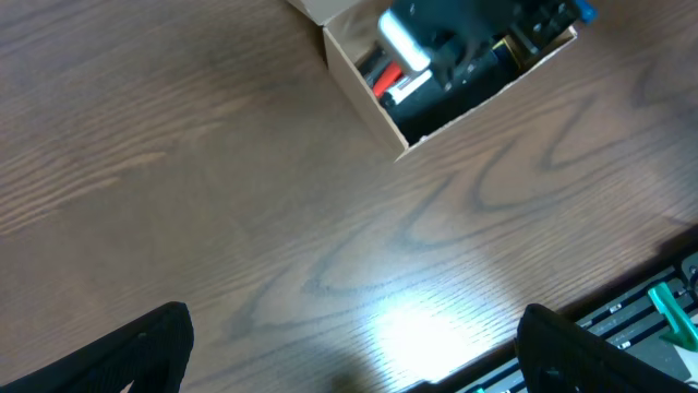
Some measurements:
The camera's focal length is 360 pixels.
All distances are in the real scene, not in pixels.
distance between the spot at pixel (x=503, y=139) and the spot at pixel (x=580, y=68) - 0.13 m.
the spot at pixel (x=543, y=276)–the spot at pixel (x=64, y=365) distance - 0.45 m.
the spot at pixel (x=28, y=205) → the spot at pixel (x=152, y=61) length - 0.22 m.
